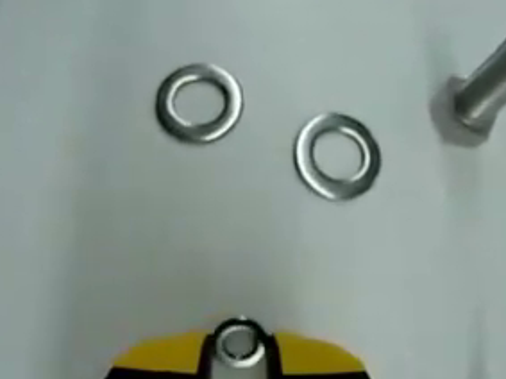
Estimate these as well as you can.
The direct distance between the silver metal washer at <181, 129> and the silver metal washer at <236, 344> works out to 3.3 inches.
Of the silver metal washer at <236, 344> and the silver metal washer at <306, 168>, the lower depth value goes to the silver metal washer at <236, 344>.
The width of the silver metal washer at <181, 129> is 1.4 inches.
